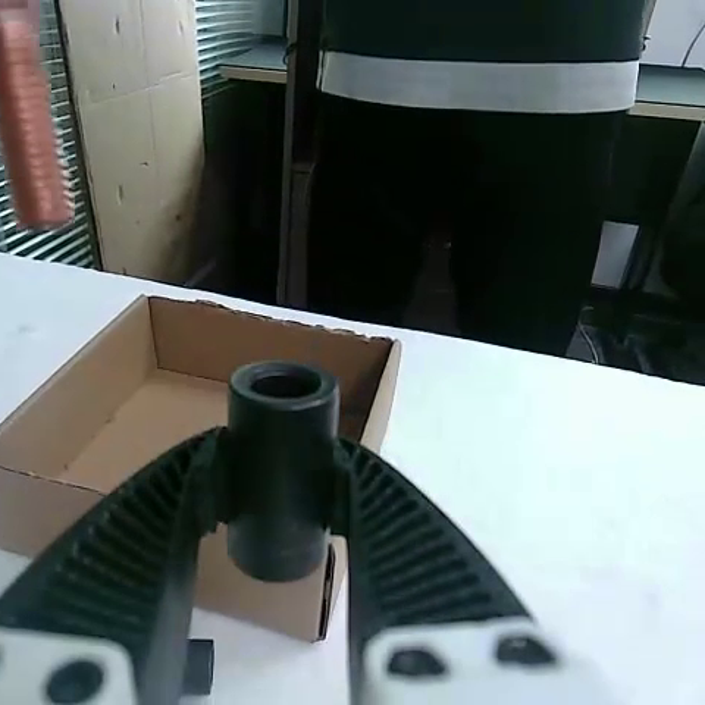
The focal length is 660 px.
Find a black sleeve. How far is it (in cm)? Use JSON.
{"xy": [282, 514], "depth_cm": 12.7}
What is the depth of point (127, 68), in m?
1.257
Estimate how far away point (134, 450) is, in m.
0.355
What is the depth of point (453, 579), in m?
0.090
